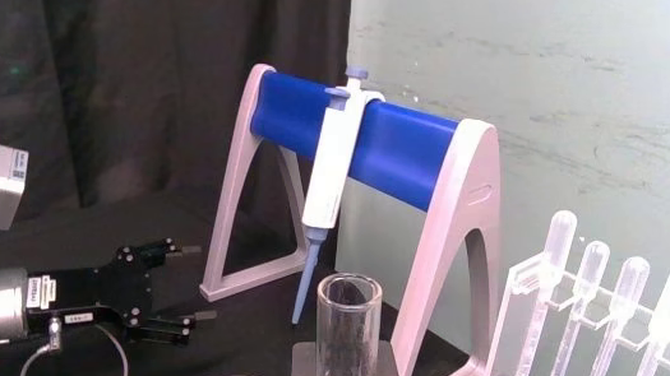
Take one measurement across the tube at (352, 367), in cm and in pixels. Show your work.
Real span ≈ 1.7 cm
Edges: (317, 367), (376, 368)
Span in pixels = √((376 - 317)² + (368 - 367)²) = 59 px
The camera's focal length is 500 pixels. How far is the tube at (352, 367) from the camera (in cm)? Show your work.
Depth = focal length · real span / span in pixels = 500 · 1.7 / 59 = 14.4 cm
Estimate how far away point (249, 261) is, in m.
0.713
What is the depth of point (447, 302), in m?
0.932
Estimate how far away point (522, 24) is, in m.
0.697
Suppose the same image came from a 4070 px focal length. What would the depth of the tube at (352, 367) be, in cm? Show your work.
Depth = focal length · real span / span in pixels = 4070 · 1.7 / 59 = 117.3 cm
